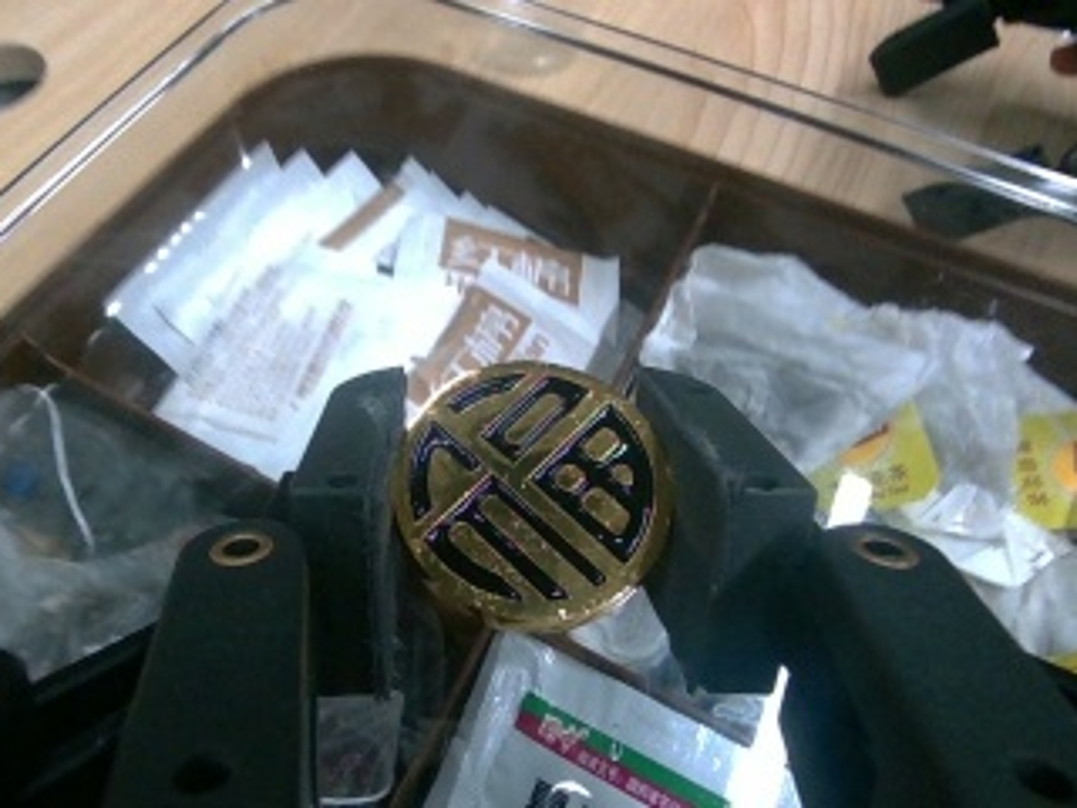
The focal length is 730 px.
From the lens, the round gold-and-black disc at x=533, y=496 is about 9.1 cm away.
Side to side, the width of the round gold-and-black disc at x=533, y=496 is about 3.4 cm.
